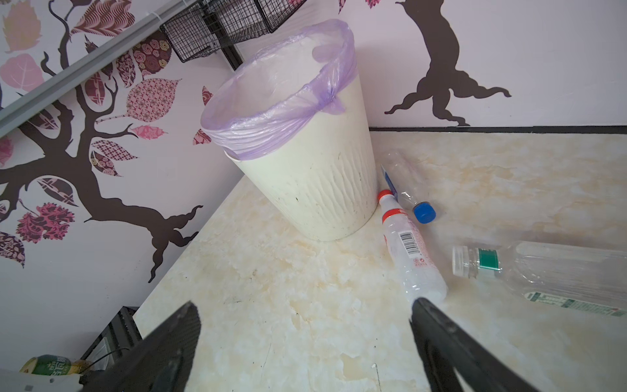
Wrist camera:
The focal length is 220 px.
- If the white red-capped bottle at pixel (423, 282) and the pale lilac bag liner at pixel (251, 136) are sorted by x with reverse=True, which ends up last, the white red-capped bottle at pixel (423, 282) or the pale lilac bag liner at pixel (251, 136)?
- The pale lilac bag liner.
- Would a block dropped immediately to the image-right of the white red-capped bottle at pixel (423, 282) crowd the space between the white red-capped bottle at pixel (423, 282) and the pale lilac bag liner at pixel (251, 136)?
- No.
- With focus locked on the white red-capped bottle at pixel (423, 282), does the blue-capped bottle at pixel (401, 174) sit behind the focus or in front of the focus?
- Behind the focus.
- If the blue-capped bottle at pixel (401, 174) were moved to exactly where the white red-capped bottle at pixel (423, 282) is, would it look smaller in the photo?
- No.
